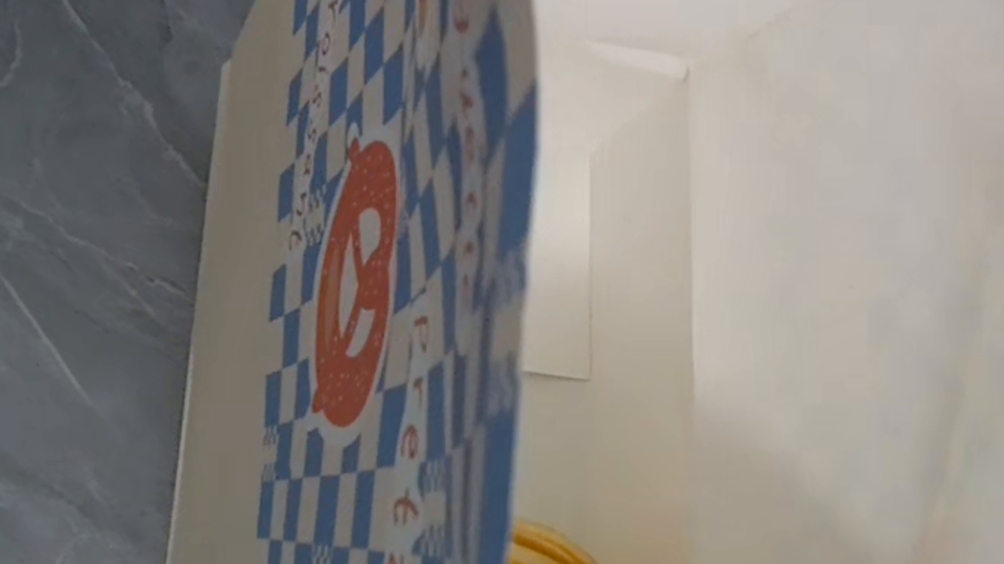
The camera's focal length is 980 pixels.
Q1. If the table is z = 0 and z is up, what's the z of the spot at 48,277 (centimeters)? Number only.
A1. 0.0

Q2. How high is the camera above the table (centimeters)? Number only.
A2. 35.0

